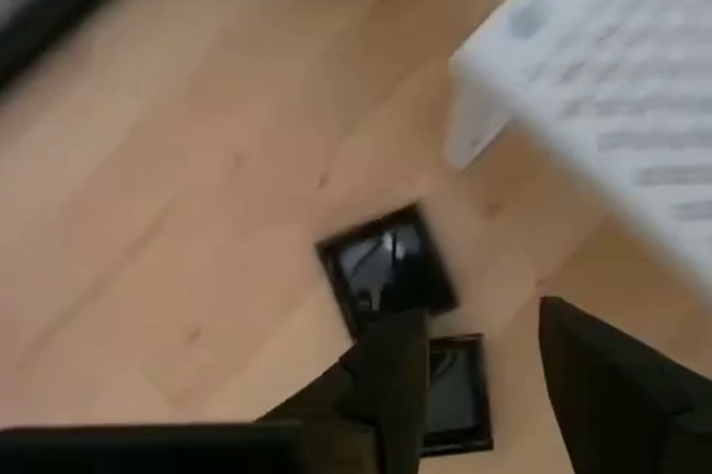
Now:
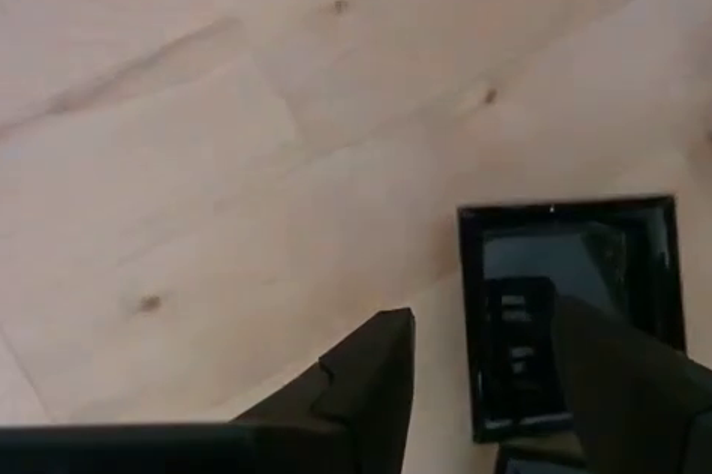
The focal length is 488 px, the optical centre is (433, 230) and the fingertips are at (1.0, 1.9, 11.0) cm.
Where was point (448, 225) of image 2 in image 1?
[314, 253]
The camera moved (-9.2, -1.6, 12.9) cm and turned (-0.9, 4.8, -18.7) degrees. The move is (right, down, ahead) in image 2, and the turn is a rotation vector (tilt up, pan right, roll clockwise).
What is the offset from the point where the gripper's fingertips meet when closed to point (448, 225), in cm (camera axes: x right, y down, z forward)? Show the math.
In image 1: (314, 253)
Lens distortion: small
Corrected for the turn = (314, 253) rotated by (0.9, -4.8, 18.7) degrees = (271, 199)
Shift in x = 271 - 448 = -177 px
Pixels from centre = 271 - 433 = -162 px
Depth = (focal length * move right - pixels from centre * move ahead) / shift = (488 * (-9.2) - (-162) * 12.9) / (-177) = (-4489.6 - (-2089.8)) / (-177) = -2399.8 / (-177) = 13.6 cm
Right of the camera = (x - centre x) * depth / focal length = (448 - 433) * 13.6 / 488 = 0.4 cm
Down from the camera = (y - centre y) * depth / focal length = (225 - 230) * 13.6 / 488 = -0.1 cm
Offset = (right, down, depth) - fingertips = (0.4, -0.1, 13.6) - (1.0, 1.9, 11.0) = (-0.6, -2.0, 2.6) cm
Between the fingers? no
